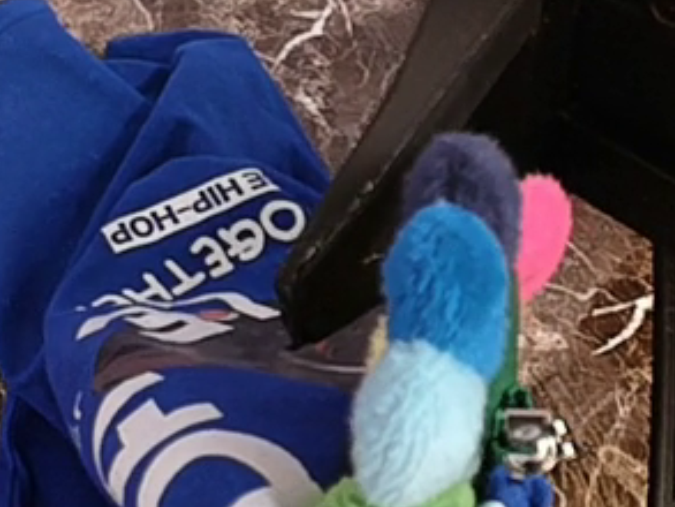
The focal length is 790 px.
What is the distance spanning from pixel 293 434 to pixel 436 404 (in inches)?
1.19

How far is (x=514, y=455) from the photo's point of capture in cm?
7.8

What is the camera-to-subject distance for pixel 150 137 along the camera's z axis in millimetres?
278

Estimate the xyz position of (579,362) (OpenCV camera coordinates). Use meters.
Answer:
(0.106, 0.049, 0.337)

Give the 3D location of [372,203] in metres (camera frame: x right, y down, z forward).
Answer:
(0.005, -0.007, 0.110)

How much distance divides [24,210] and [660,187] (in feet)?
0.71

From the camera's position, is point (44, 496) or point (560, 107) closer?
point (560, 107)

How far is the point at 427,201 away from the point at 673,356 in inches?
12.46

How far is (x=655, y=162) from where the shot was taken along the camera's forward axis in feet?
0.47

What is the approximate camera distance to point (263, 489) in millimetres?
81

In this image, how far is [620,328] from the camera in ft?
1.17

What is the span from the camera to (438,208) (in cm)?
7.4

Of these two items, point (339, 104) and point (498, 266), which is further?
point (339, 104)

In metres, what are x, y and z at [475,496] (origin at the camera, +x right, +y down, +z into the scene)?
(0.013, 0.024, 0.075)

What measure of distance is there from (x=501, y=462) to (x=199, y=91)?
25.5cm

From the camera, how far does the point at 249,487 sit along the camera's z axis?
8.1 centimetres

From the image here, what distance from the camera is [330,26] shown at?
44.8 cm

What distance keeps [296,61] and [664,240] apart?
0.984ft

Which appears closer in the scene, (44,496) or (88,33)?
(44,496)

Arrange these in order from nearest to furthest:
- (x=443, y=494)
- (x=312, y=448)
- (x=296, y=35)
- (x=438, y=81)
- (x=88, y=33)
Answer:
1. (x=443, y=494)
2. (x=312, y=448)
3. (x=438, y=81)
4. (x=88, y=33)
5. (x=296, y=35)

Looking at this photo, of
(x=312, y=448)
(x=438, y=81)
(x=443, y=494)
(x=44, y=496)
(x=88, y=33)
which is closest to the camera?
(x=443, y=494)

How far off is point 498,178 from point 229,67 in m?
0.26

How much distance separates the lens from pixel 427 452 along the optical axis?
67 millimetres
